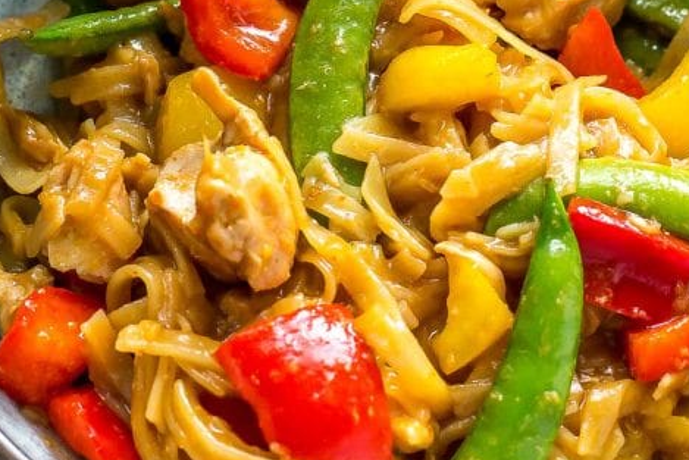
What's the 3D distance the red bell pepper piece @ <315, 388> to the stir fry noodle dish @ <392, 205> in inches? Leave out the unit.
2.3

Checking: how far is the green snap pea @ <510, 407> from my camera right now in inches? Leave out the unit.
22.4

Can you tell how far the cooked chicken chunk @ <228, 213> is from the camera in inches? Leave out the unit.
22.7

What is the direct line distance between the cooked chicken chunk @ <228, 213> and the green snap pea @ <510, 407> in inches? Leave out the unit.
2.6

In three-dimensional space, how far apart are pixel <87, 221> and pixel <237, 437> in inches? Leave out the unit.
2.2

